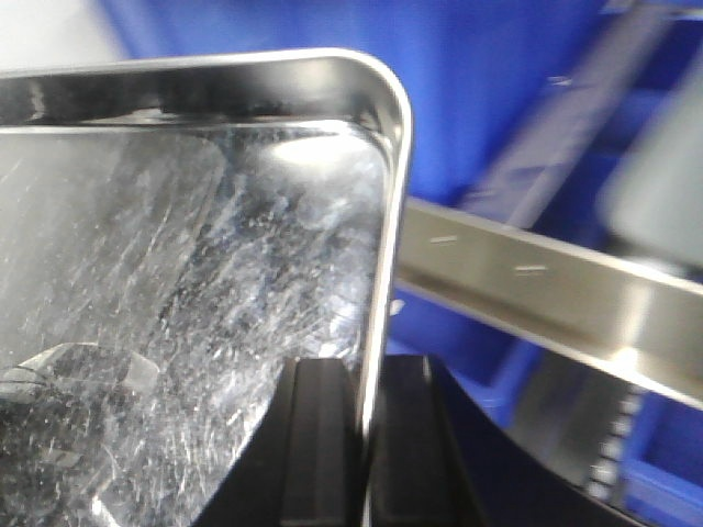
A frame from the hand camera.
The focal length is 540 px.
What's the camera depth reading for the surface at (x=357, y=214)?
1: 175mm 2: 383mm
1: 175mm
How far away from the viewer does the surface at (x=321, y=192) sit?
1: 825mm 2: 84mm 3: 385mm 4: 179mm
4: 179mm
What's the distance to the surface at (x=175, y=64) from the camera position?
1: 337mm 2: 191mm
2: 191mm
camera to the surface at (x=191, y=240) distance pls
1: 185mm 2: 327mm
1: 185mm
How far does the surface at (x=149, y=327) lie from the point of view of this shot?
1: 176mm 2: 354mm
1: 176mm
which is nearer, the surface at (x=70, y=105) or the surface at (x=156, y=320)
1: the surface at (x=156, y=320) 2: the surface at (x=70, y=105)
1: the surface at (x=156, y=320)
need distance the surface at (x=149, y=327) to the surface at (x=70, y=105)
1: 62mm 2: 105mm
2: 105mm
